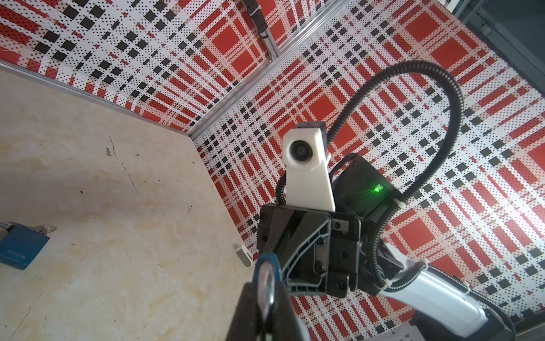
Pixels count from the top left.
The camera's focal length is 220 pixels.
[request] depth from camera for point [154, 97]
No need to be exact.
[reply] about 69 cm
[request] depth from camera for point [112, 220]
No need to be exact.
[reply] about 40 cm
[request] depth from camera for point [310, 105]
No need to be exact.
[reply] about 80 cm
